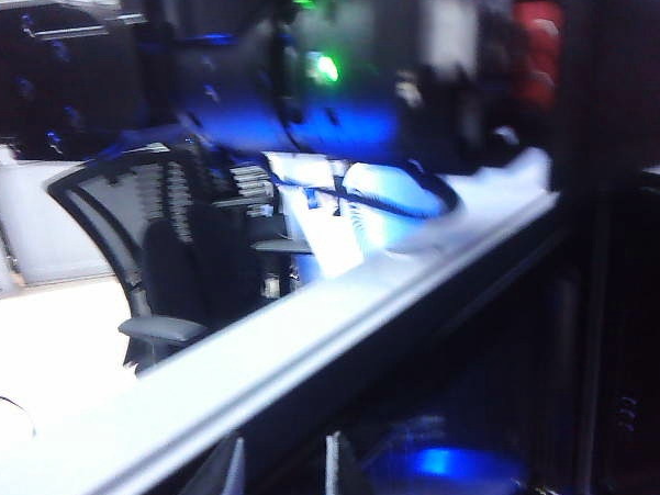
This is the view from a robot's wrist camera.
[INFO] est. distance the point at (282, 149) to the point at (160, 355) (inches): 39
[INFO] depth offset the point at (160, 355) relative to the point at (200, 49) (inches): 35
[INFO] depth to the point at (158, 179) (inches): 49
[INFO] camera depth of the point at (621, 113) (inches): 5
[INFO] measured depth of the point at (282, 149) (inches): 6
